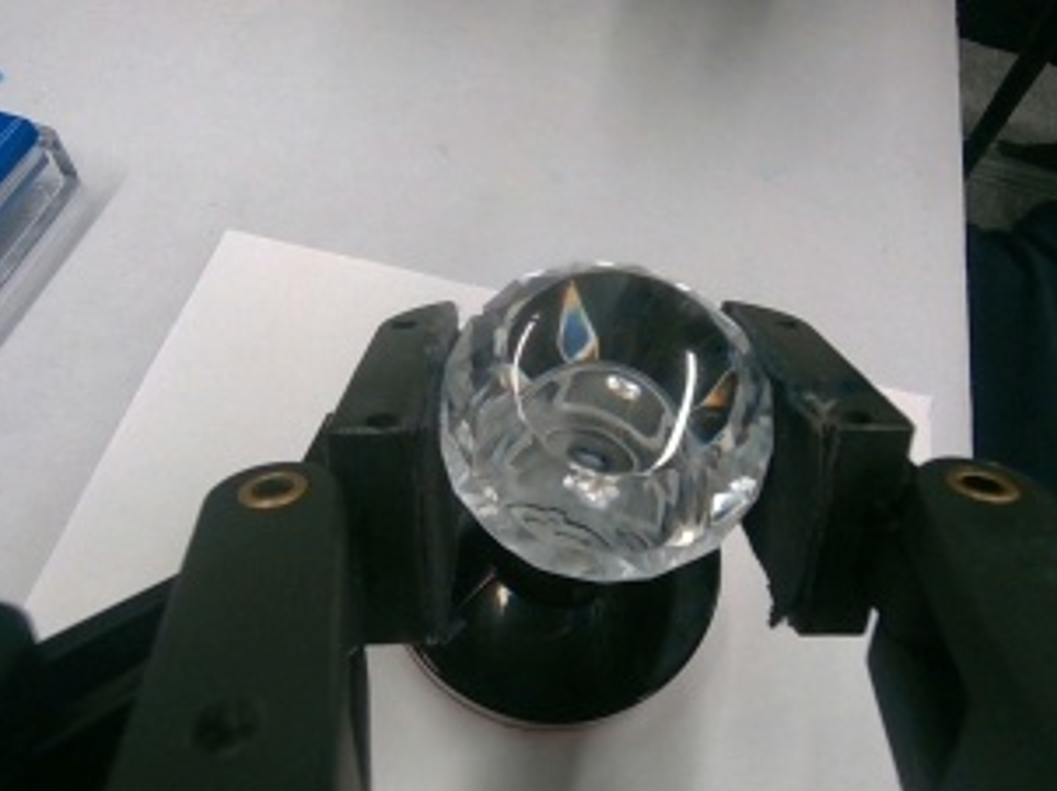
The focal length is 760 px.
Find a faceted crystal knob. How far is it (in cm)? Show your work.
Location: (603, 393)
Edge pixels: (446, 423), (768, 423)
Size in the image = 768 − 446 = 322 px
Physical size ≈ 3.6 cm
Depth = focal length × physical size / size in the image = 760 × 3.6 / 322 = 8.5 cm
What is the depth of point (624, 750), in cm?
12.1
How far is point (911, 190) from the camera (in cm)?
18.8
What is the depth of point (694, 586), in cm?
11.1
